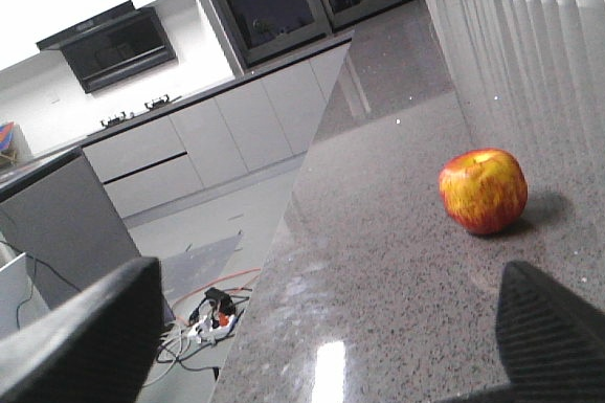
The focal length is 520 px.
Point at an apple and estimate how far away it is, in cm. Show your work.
Position in the image: (483, 182)
Edges: (470, 151), (497, 230)
Size in the image = sqrt((497 - 470)**2 + (230 - 151)**2) = 83 px
Physical size ~ 7.4 cm
Distance from the camera = focal length * physical size / size in the image = 520 * 7.4 / 83 = 46.4 cm
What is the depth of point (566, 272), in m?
0.361
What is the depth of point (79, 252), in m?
2.040
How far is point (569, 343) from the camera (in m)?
0.090
